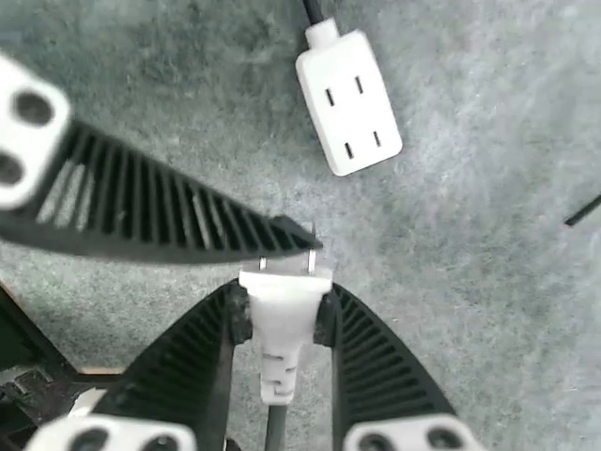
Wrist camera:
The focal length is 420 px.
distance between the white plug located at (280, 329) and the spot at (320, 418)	14.6 centimeters
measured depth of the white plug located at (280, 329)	12.2 centimeters
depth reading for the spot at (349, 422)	8.0 centimeters
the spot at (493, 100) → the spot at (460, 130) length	1.8 centimeters
